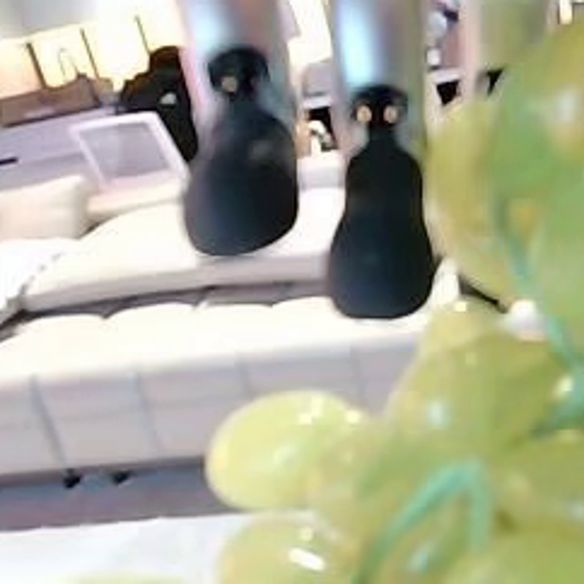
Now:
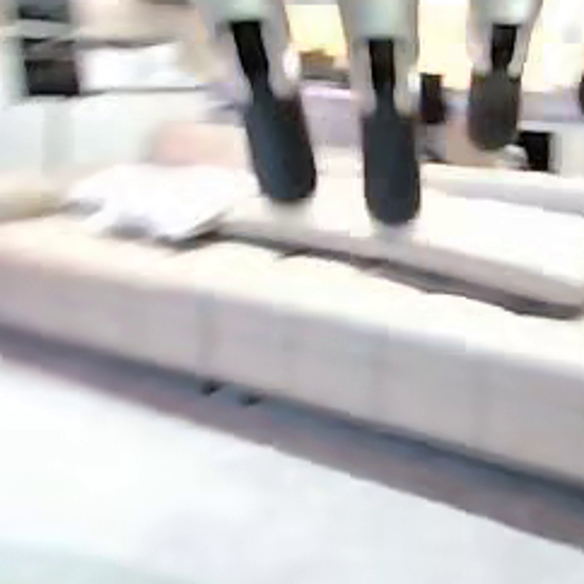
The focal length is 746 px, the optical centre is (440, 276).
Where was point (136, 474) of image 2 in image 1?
out of view
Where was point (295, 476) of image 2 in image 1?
[197, 535]
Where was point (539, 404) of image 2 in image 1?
hidden
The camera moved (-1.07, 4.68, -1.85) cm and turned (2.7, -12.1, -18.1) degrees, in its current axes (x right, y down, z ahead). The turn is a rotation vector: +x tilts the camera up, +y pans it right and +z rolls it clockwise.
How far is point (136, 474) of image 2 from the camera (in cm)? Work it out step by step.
Same point in image 1: out of view, so can't triangulate
Estimated depth ≈ 171.2 cm
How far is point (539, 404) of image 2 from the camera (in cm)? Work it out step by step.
Same point in image 1: hidden, so can't triangulate
Estimated depth ≈ 165.4 cm
